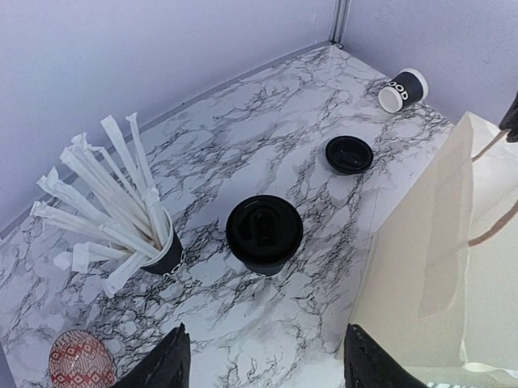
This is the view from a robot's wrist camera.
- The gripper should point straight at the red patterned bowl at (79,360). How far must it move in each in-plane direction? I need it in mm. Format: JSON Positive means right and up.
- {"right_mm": -283, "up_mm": -262}
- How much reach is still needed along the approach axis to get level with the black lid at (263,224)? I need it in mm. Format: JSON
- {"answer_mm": 201}
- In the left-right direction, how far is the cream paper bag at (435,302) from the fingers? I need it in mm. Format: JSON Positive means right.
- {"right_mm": 112}
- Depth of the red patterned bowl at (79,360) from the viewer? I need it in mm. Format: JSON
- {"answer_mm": 302}
